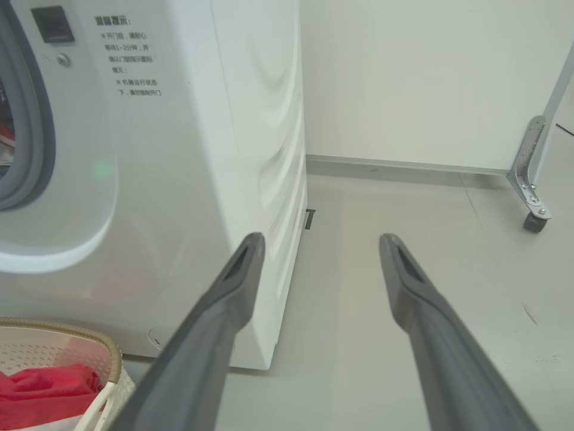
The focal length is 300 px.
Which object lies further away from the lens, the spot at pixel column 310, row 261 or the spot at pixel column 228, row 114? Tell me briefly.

That would be the spot at pixel column 310, row 261.

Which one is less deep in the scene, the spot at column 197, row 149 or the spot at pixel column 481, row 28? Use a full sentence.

It looks like the spot at column 197, row 149 is nearer.

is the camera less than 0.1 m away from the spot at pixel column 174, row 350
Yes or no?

yes

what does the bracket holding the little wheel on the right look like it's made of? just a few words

metal, by the look of it

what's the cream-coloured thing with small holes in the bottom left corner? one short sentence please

it's a laundry basket.

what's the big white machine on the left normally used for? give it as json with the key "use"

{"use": "washing clothes"}

